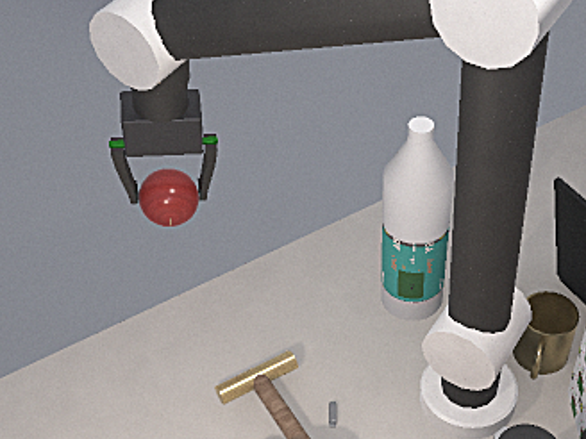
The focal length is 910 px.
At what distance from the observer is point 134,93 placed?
1.08 meters

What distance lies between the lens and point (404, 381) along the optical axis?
1.19 meters

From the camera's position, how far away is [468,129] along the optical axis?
826mm

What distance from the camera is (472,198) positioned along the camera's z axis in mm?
875

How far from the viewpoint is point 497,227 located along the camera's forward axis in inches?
35.04

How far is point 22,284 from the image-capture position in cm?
259.4

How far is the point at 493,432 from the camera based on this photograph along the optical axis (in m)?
1.11
